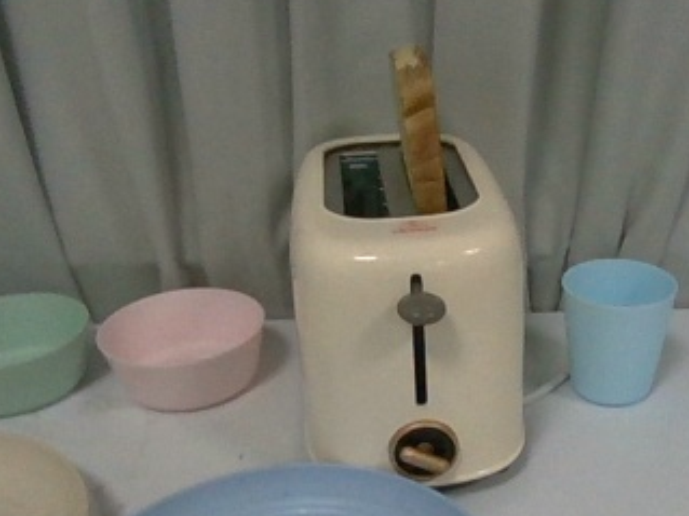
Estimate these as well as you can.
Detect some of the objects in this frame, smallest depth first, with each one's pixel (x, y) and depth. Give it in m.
1. cream toaster: [411, 322], 0.425 m
2. bread slice: [422, 147], 0.486 m
3. light blue cup: [618, 314], 0.534 m
4. pink bowl: [199, 348], 0.633 m

